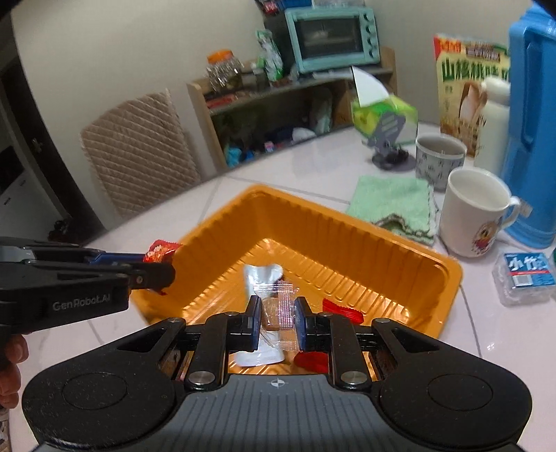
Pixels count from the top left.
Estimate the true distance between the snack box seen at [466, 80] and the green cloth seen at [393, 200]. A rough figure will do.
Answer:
30 centimetres.
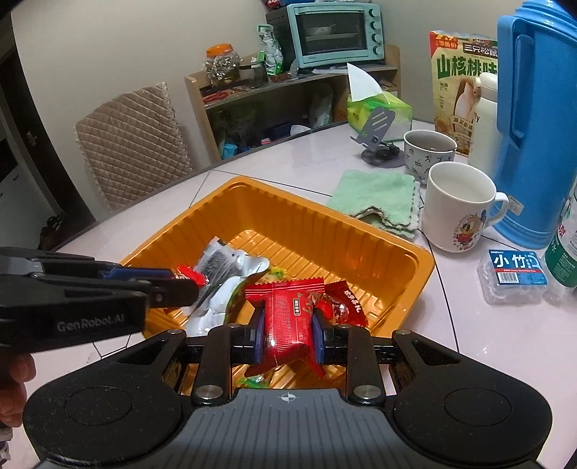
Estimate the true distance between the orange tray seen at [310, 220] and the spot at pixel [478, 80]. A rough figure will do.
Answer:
35 centimetres.
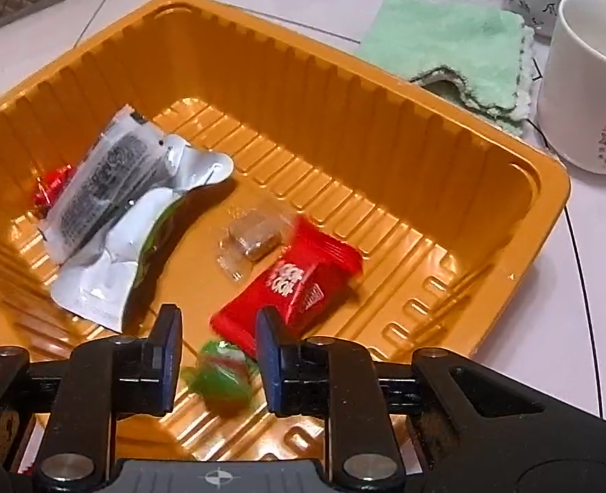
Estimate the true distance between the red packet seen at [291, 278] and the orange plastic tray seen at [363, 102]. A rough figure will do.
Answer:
10 centimetres.
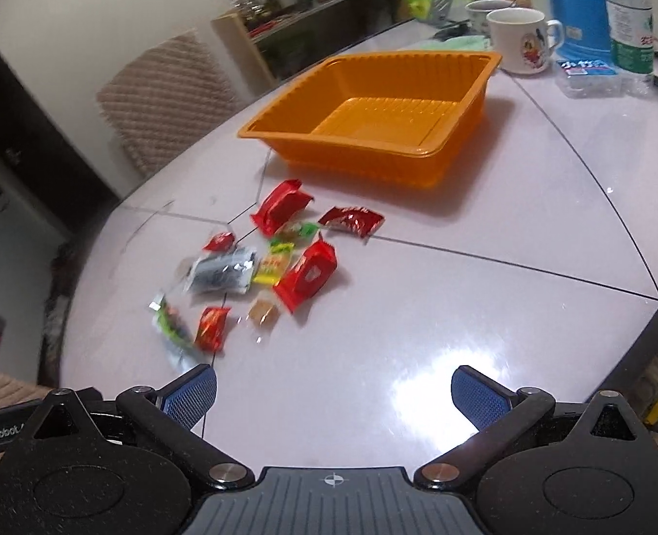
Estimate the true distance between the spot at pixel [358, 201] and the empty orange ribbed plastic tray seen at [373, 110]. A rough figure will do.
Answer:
18 centimetres.
